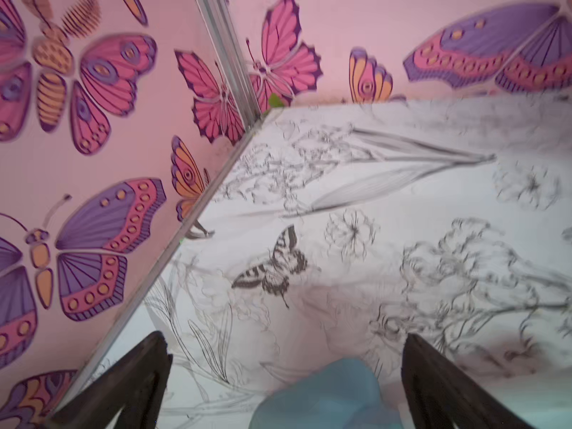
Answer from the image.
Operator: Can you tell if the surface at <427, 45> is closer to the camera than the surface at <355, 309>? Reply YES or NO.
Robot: NO
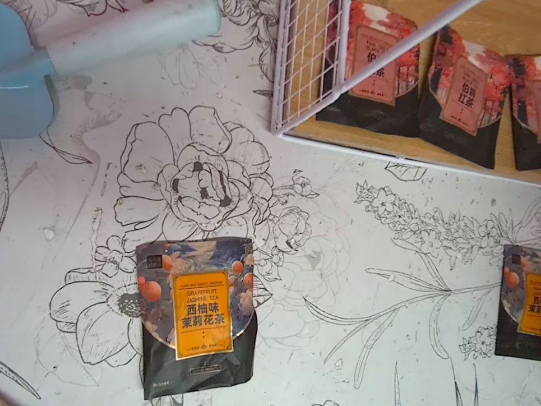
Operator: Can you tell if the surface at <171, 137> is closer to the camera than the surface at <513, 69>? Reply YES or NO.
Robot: YES
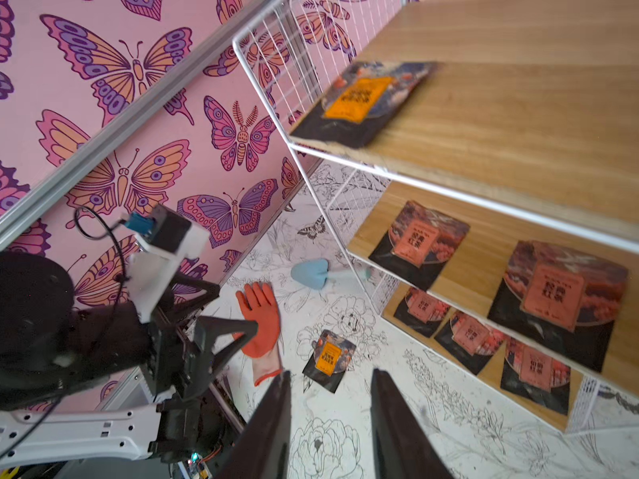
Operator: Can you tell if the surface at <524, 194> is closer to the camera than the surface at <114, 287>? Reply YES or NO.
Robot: YES
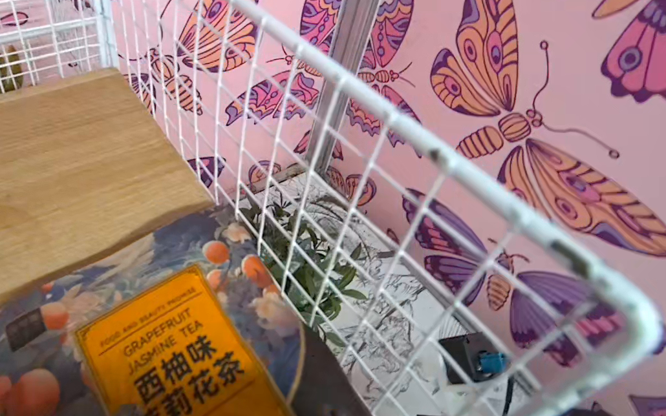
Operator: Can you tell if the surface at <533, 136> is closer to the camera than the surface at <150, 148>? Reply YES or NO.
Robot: NO
